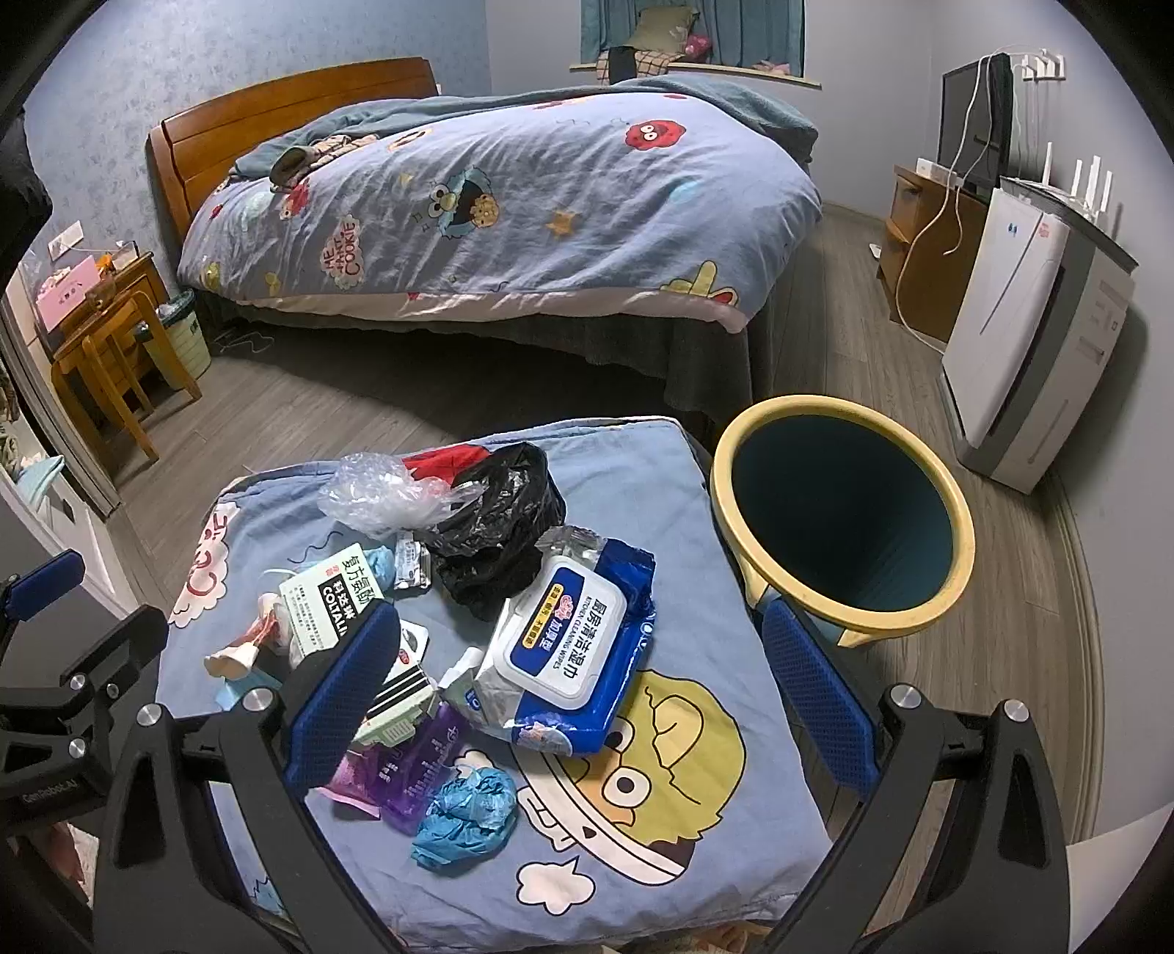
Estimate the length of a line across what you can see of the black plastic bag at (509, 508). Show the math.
Real span ≈ 11.5 cm
Opposite edges: (449, 592), (546, 458)
Span in the image = √((546 − 449)² + (592 − 458)²) = 165 px
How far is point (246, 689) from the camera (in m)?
0.232
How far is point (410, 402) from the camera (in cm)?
87.7
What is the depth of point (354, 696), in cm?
8.2
